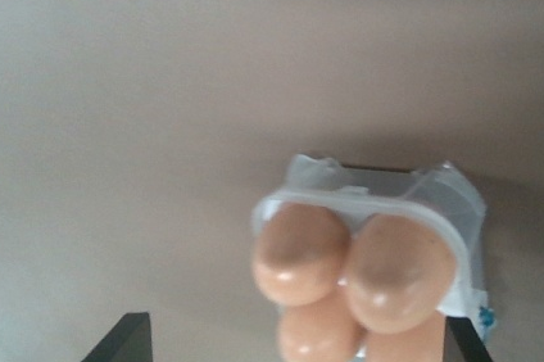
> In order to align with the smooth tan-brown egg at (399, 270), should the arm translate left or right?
Right.
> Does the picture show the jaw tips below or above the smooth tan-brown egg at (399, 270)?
Below.
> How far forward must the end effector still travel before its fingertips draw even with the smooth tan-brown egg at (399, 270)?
Approx. 2.0 cm.
